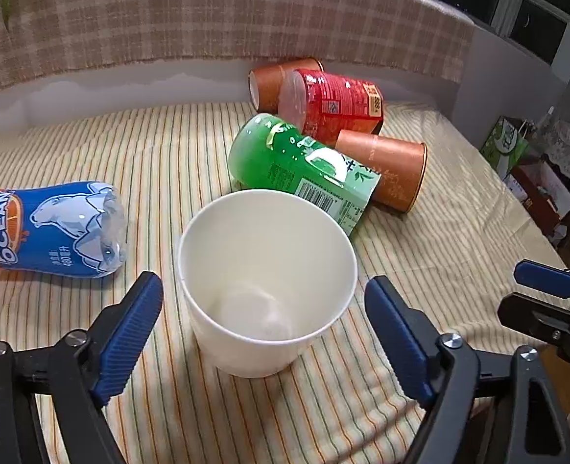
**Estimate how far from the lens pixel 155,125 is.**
Approx. 0.304 m.

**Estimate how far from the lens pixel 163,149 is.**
Approx. 0.283 m.

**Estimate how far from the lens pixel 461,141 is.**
Approx. 0.423 m.

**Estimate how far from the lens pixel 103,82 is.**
Approx. 0.282 m.

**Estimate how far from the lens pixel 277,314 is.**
Approx. 0.189 m.

